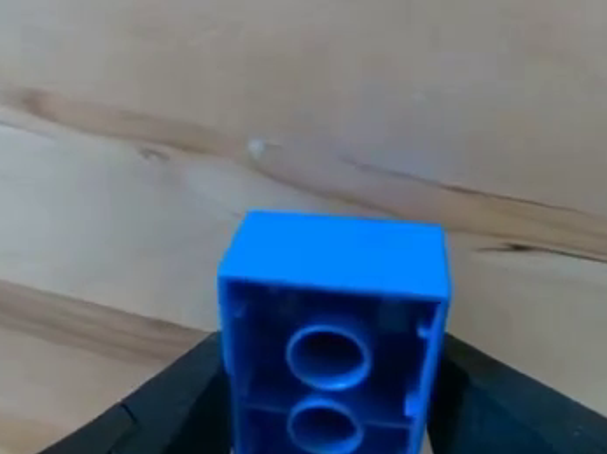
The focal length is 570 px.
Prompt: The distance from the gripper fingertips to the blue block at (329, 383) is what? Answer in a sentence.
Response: The blue block at (329, 383) sits 2.6 cm from the gripper's fingertips.

